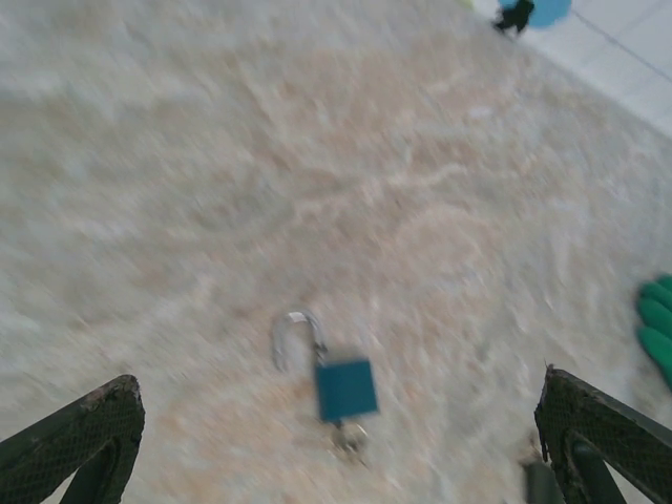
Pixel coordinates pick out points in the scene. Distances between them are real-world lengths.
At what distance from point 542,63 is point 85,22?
1.504ft

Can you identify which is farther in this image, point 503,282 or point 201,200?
point 503,282

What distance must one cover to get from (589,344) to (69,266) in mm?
407

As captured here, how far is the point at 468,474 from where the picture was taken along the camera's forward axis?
28.4 cm

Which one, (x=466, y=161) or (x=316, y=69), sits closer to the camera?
(x=316, y=69)

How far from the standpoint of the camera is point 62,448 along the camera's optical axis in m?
0.069

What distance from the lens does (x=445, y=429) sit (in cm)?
28.7

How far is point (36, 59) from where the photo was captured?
0.260m

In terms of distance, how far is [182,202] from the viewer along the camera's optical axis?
0.267 m

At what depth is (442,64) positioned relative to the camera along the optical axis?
0.404 m

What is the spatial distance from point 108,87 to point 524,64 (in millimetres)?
421

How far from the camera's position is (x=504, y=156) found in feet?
1.301

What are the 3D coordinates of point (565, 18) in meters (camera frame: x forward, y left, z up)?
(0.466, -0.264, 0.270)

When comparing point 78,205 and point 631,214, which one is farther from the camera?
point 631,214

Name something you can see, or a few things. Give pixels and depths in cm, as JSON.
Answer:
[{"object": "silvery curved shackle", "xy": [296, 334], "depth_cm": 26.8}, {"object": "tiny thin silvery-metal key", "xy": [347, 437], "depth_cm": 25.3}, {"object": "small teal-blue square padlock", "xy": [347, 390], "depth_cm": 25.5}]

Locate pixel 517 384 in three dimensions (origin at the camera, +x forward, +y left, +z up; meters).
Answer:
(0.321, -0.143, -0.103)

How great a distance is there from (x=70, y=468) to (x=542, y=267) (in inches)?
15.00

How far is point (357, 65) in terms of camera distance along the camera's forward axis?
0.361 metres
